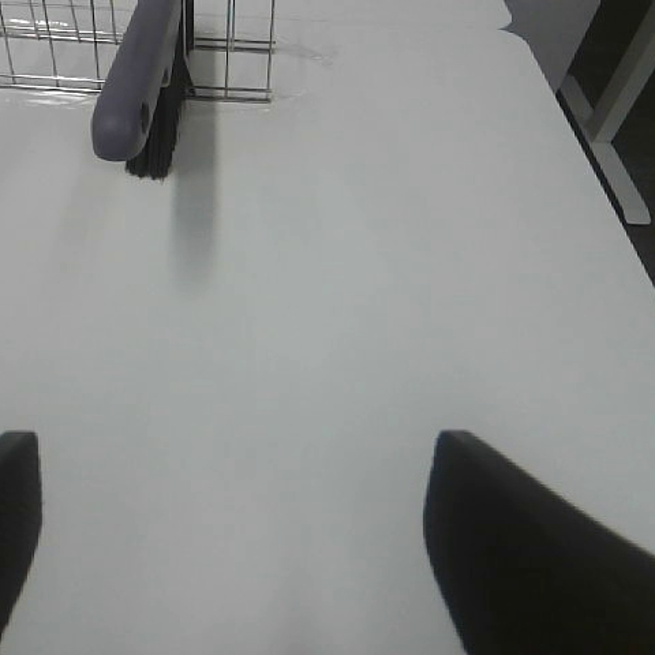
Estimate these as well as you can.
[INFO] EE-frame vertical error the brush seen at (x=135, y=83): Up 5 centimeters
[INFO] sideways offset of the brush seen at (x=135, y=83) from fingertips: Left 5 centimeters
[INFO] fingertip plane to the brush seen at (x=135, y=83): 30 centimeters
